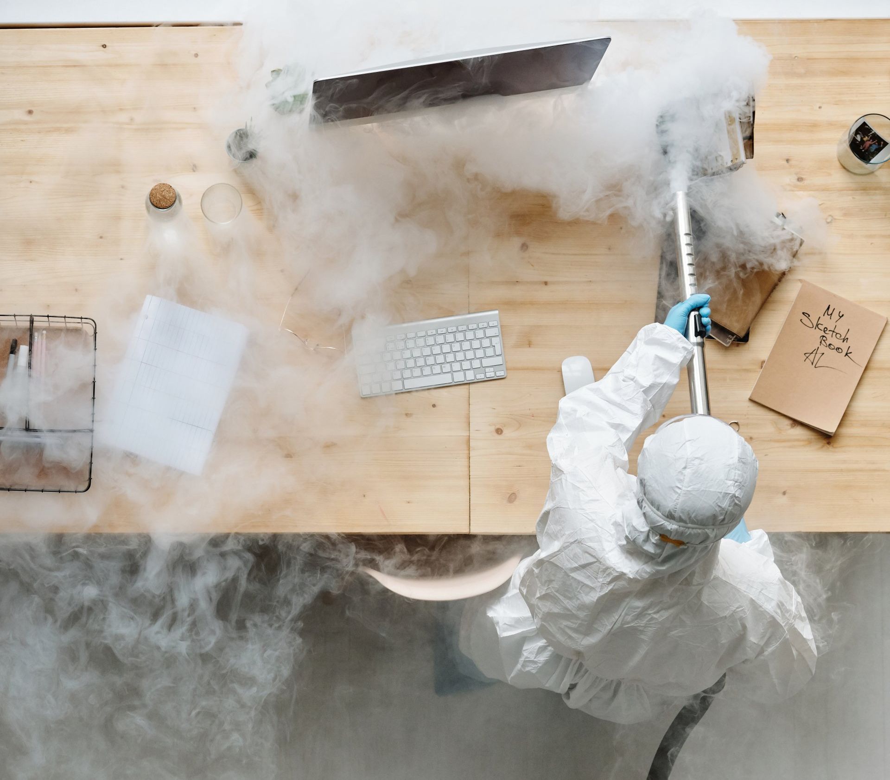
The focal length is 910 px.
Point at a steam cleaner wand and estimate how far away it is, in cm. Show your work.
Location: (688, 291)
Endpoints: (679, 191), (702, 414)
Apparent size = sqrt((702 - 679)^2 + (414 - 191)^2) = 224 px
Physical size ≈ 40.9 cm
Distance from the camera = focal length * physical size / apparent size = 910 * 40.9 / 224 = 166.2 cm
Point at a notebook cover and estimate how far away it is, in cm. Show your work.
Location: (818, 358)
Endpoints: (790, 416), (846, 301)
Apparent size = sqrt((846 - 790)^2 + (416 - 301)^2) = 128 px
Physical size ≈ 24.8 cm
Distance from the camera = focal length * physical size / apparent size = 910 * 24.8 / 128 = 176.3 cm
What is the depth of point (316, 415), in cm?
171.5
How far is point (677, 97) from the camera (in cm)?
172.1
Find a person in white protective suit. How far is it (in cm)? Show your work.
Location: (645, 559)
Endpoints: (634, 722), (655, 324)
Apparent size = sqrt((655 - 634)^2 + (722 - 324)^2) = 399 px
Physical size ≈ 66.9 cm
Distance from the camera = focal length * physical size / apparent size = 910 * 66.9 / 399 = 152.6 cm
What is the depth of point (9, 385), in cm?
168.5
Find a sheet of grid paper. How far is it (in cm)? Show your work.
Location: (174, 384)
Endpoints: (152, 459), (195, 309)
Apparent size = sqrt((195 - 152)^2 + (459 - 309)^2) = 156 px
Physical size ≈ 29.1 cm
Distance from the camera = focal length * physical size / apparent size = 910 * 29.1 / 156 = 169.8 cm
